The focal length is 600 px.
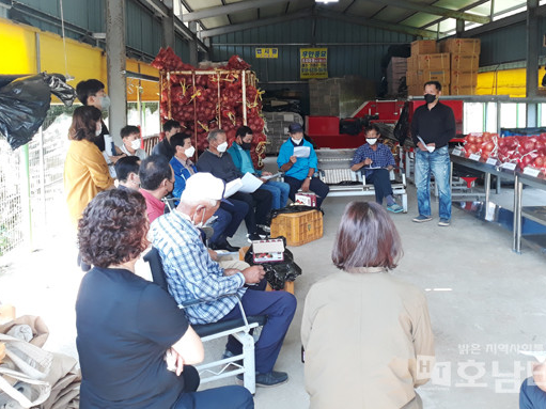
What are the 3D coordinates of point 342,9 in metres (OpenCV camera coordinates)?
(2.26, -6.36, 19.47)

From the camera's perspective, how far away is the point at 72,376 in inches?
89.8

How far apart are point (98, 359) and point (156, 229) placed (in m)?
1.05

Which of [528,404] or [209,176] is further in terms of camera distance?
[209,176]

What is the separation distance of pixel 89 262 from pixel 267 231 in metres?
4.89

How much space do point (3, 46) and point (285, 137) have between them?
39.6ft

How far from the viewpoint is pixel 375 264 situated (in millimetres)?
2039

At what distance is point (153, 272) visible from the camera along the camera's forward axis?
2.87 meters

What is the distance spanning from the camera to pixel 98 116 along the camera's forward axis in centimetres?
475

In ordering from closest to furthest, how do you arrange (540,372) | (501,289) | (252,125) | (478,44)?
(540,372)
(501,289)
(252,125)
(478,44)

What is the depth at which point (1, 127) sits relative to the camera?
12.9ft

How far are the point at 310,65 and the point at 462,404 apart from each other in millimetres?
18671

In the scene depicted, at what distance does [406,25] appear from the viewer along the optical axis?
20.1 meters

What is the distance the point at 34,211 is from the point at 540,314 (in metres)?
4.84

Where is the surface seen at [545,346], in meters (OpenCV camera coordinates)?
(1.70, 0.89, 3.69)

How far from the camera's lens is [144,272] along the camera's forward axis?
286 cm

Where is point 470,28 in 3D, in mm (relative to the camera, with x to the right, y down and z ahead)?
(5392, -4811, 16186)

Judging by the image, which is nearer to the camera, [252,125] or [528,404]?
[528,404]

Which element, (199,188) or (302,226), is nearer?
(199,188)

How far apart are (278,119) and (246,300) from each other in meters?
14.3

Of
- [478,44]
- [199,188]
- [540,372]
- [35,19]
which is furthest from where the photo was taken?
[478,44]

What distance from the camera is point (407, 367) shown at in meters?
1.92

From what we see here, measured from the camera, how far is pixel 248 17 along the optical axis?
1943 cm
